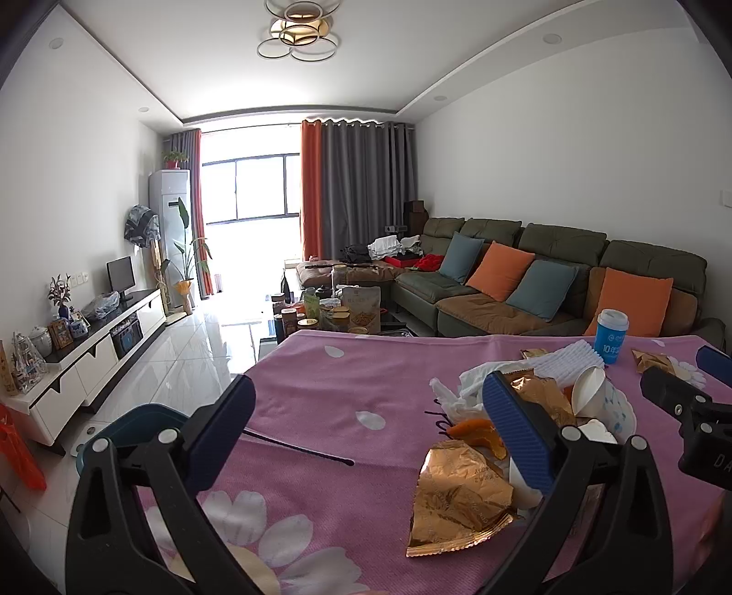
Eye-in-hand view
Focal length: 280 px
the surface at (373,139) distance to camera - 3.51 meters
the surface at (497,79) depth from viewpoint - 1.85 meters
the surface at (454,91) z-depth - 2.35 meters
